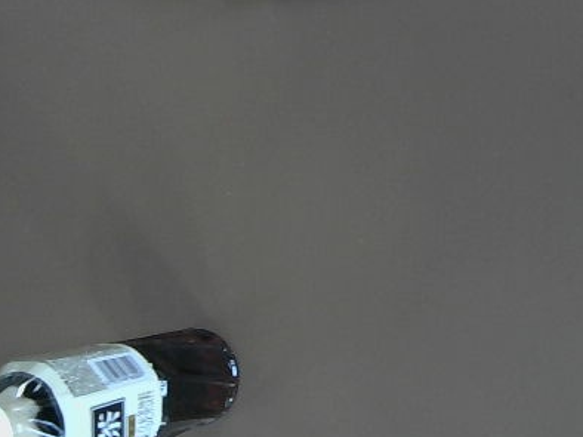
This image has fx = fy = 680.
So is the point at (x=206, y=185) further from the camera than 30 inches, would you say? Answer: No.
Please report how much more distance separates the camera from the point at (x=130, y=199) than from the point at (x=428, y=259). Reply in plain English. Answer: The extra depth of the point at (x=130, y=199) over the point at (x=428, y=259) is 3.2 inches.
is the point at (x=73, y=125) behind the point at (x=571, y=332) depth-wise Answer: Yes.
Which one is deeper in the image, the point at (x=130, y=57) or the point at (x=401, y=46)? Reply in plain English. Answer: Looking at the point at (x=401, y=46) and the point at (x=130, y=57), the one further back is the point at (x=130, y=57).
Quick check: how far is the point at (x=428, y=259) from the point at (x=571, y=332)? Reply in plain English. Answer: The distance of the point at (x=428, y=259) from the point at (x=571, y=332) is about 3.7 inches.
